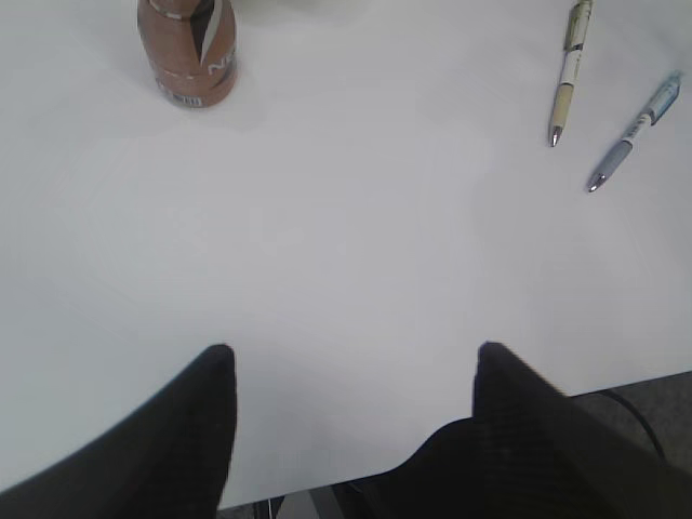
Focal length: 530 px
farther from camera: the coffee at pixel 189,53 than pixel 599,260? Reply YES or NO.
NO.
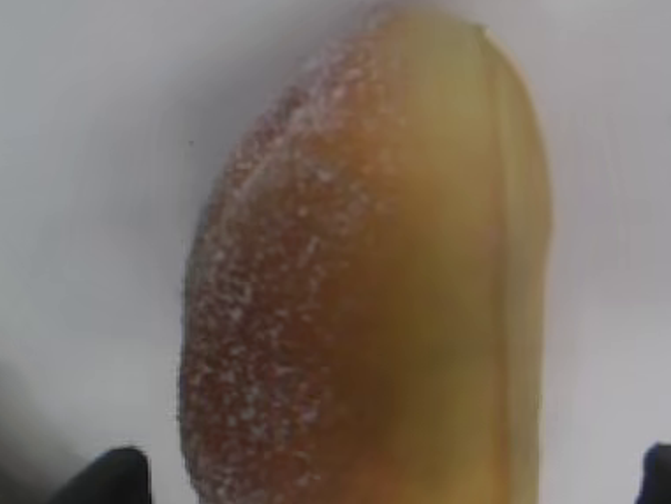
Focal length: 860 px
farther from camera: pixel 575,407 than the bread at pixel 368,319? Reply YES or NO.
YES.
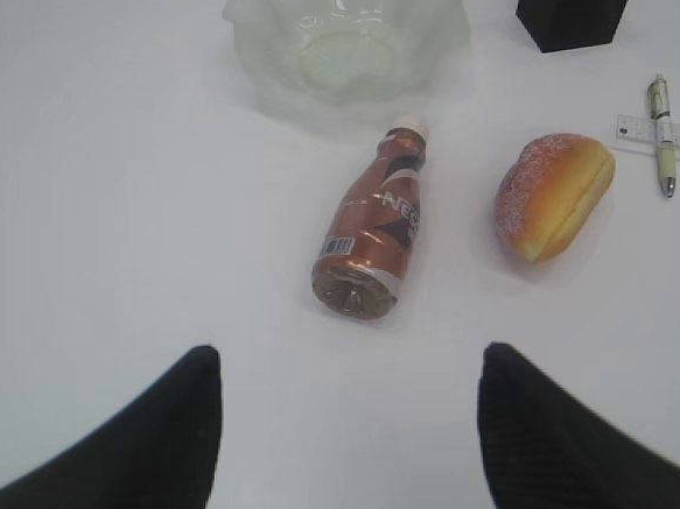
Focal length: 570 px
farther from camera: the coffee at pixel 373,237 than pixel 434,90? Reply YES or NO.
NO.
